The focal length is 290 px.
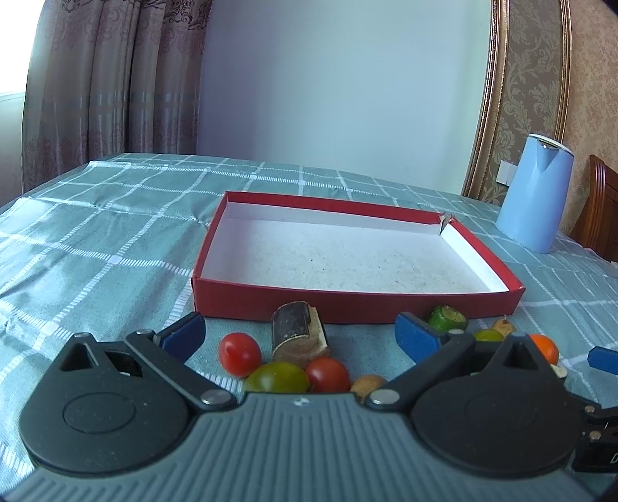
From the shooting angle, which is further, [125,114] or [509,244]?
[125,114]

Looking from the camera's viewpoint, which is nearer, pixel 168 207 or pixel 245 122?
pixel 168 207

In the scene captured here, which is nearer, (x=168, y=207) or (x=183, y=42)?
(x=168, y=207)

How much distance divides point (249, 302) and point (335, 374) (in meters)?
0.077

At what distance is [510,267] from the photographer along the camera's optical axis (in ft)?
1.139

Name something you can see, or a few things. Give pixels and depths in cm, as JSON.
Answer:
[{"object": "curtain", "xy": [116, 77], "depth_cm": 65.3}]

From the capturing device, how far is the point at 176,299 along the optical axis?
8.13 inches

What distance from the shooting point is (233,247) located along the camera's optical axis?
28.6 centimetres

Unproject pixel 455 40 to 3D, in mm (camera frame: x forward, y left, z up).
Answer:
(809, -619, 819)

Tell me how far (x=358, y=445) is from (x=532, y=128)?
124.9cm

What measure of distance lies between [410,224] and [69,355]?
15.64 inches

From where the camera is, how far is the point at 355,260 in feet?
0.980

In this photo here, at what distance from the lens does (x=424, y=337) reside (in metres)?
0.106

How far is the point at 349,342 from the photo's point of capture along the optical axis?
197 millimetres

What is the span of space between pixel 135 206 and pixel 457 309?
0.393 meters

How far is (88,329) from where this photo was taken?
0.155 metres

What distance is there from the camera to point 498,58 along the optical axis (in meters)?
0.706

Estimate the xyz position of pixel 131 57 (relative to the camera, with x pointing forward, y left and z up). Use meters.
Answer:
(0.726, 0.599, 0.665)
